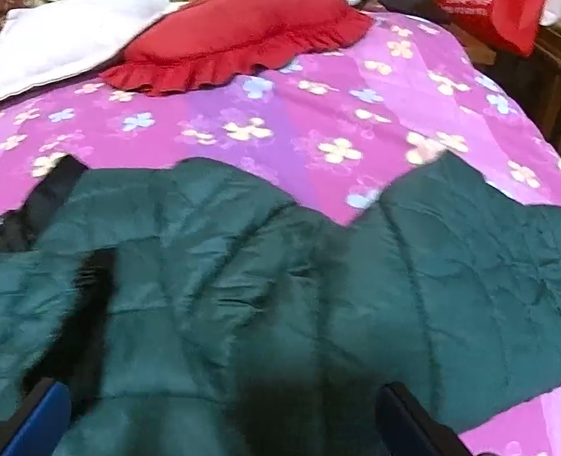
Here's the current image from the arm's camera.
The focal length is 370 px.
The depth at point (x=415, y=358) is 13.1cm.
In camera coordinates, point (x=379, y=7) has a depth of 70.1cm.
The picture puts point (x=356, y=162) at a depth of 32.4cm.
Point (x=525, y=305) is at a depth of 16.9cm.
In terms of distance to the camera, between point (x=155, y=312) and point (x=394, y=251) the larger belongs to point (x=155, y=312).
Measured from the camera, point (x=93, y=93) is 45.4cm away.
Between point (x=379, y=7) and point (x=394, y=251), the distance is 76.0cm.
